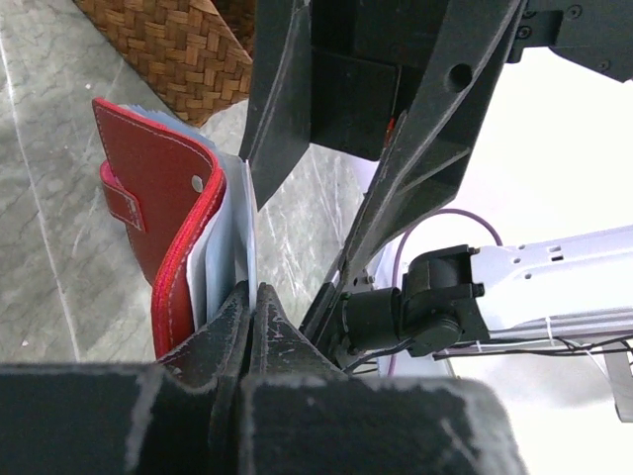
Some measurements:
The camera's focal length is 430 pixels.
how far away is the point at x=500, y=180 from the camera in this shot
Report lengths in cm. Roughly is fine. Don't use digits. sixty-four centimetres
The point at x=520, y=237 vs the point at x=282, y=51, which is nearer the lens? the point at x=282, y=51
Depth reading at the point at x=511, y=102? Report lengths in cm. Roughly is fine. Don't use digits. fifty-nine centimetres
